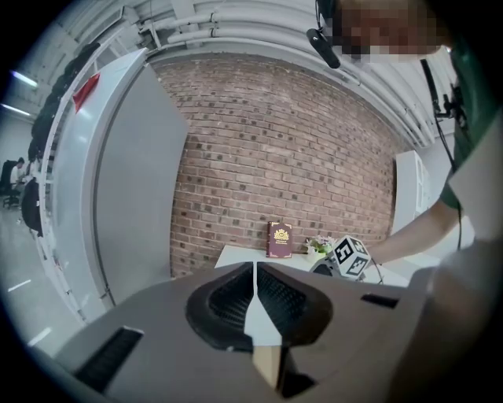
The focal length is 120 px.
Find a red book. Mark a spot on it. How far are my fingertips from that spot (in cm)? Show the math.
Where the fingertips would meet: at (259, 255), depth ≈ 11.0 cm
Red book: at (280, 234), depth ≈ 71.9 cm
Ahead = object depth - fingertip depth = 71.9 - 11.0 = 60.9 cm
Right of the fingertips ≈ 17.0 cm
Down from the fingertips ≈ 15.3 cm
Total distance = √(ahead² + right² + down²) = √(60.9² + 17.0² + 15.3²) = 65.1 cm
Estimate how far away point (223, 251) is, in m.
0.677
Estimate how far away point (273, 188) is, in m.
0.782
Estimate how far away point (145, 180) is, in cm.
40.9
